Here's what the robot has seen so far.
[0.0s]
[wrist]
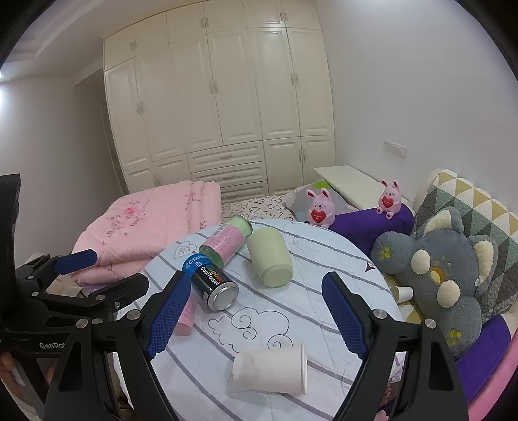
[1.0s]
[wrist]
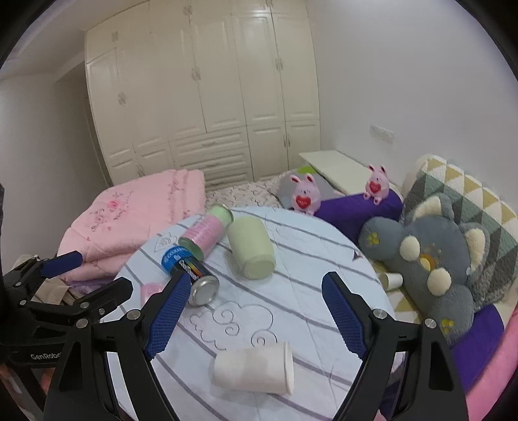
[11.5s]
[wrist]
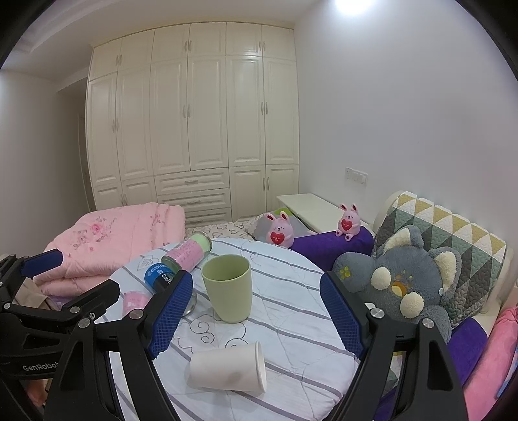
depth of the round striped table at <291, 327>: 29.4 cm
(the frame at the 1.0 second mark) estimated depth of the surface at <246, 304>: 30.6 cm
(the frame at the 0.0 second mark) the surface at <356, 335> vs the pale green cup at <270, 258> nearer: the surface at <356, 335>
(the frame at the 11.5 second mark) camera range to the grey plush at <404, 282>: 53.9 cm
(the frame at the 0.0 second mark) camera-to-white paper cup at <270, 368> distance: 18.0 cm
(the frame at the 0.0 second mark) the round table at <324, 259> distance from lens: 40.2 cm
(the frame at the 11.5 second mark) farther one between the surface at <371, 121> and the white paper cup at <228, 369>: the surface at <371, 121>
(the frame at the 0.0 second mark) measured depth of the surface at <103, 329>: 6.0 cm
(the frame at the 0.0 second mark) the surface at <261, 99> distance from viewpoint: 165.7 cm
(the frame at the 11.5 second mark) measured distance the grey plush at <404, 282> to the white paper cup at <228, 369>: 66.7 cm
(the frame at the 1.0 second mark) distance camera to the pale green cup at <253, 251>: 32.9 cm
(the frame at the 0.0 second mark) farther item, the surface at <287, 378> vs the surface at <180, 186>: the surface at <180, 186>
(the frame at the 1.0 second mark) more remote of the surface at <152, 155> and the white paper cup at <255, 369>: the surface at <152, 155>
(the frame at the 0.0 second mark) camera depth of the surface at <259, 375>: 17.9 cm
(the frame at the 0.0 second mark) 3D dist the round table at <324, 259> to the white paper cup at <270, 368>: 27.0 cm
